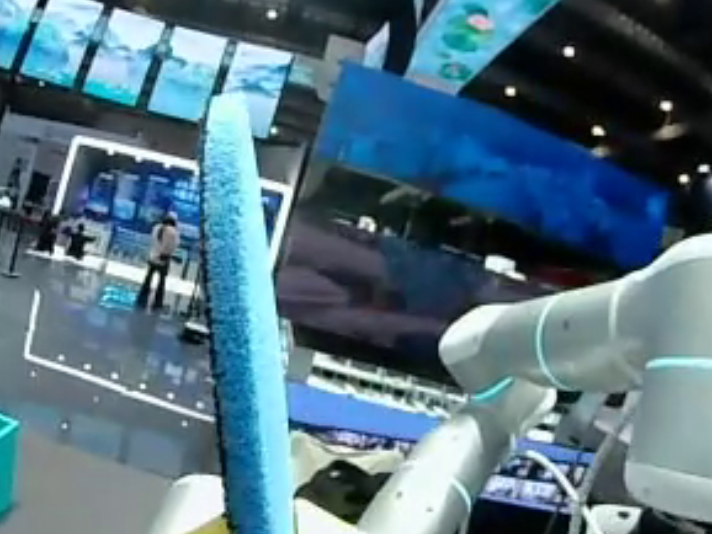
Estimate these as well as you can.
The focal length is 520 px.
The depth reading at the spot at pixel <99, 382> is 3.7 m.
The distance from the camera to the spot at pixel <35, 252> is 5.8 m.
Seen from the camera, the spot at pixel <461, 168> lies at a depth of 2.3 m.
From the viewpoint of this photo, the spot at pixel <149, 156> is 6.3 m away.
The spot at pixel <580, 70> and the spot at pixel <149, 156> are 5.5 m apart.
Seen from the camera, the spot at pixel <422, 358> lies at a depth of 2.5 m.
